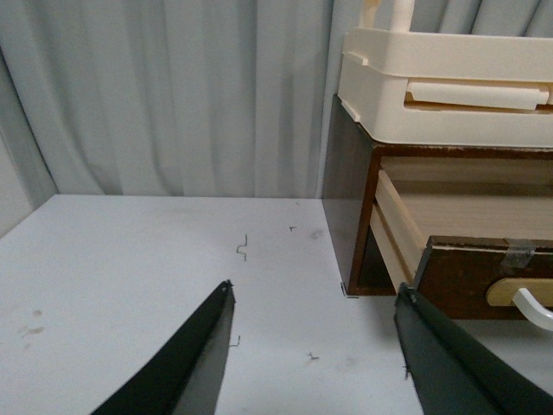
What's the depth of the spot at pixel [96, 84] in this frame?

Approximately 22.8 inches.

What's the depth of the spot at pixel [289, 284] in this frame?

Approximately 19.2 inches.

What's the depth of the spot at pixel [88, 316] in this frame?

Approximately 17.0 inches.

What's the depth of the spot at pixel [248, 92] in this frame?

Approximately 23.2 inches.

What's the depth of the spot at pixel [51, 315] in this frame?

Approximately 17.0 inches.

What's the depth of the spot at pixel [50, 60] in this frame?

Approximately 21.8 inches.

